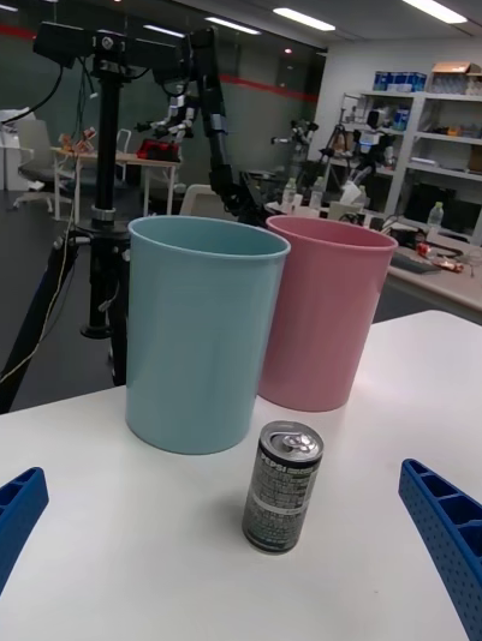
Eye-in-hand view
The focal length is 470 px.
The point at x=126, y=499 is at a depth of 0.4 m.
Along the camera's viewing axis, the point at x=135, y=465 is 0.5 m out.
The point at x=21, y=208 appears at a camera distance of 5.9 m.
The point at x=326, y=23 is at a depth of 7.0 m.
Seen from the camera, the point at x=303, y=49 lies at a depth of 7.7 m.
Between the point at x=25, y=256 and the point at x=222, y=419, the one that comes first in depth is the point at x=222, y=419.
